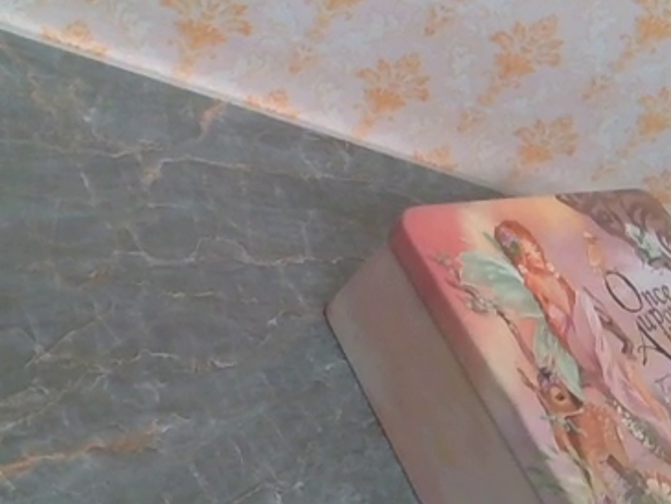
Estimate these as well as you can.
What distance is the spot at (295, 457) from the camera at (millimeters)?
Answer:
342mm or so.
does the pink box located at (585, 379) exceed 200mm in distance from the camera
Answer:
yes
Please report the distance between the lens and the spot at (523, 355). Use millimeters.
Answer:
Close to 332mm.
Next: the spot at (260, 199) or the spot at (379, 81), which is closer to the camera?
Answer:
The spot at (260, 199), I think.
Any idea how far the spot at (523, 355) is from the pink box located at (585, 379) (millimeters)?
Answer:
approx 38mm
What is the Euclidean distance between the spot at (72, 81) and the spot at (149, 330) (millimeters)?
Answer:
Around 171mm, point to point.
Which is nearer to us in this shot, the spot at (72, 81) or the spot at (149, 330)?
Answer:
The spot at (149, 330), I think.
